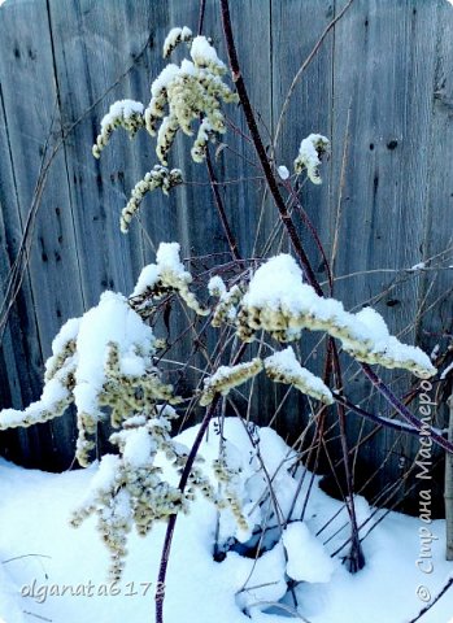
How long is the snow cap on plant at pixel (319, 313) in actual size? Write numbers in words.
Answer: Sixteen centimetres
